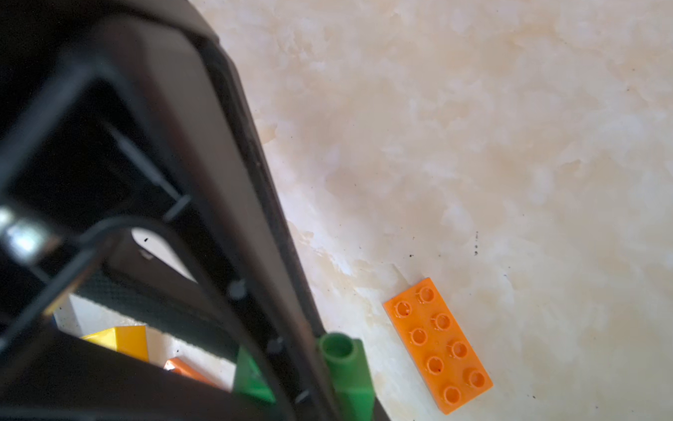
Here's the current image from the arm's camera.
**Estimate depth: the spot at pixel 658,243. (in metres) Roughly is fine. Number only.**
0.23

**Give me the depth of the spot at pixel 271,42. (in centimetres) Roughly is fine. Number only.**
27

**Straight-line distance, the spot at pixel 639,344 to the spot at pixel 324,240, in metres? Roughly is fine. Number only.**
0.19

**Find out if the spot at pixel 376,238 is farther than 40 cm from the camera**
no

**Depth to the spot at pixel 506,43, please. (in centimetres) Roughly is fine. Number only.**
27

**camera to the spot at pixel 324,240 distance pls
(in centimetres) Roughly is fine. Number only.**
22

